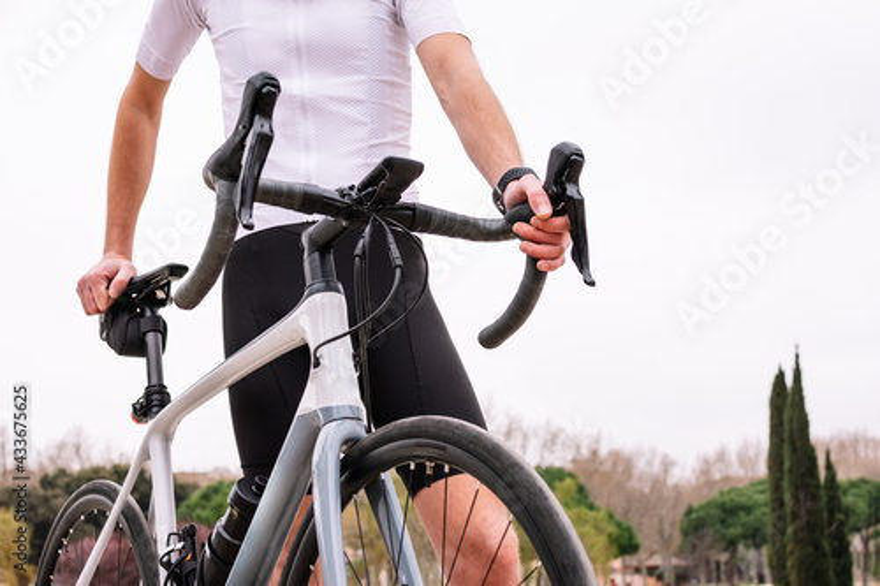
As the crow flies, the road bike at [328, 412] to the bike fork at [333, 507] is 0.12 meters.
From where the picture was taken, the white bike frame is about 1.65 meters away.
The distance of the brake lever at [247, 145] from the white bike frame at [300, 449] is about 0.35 meters.
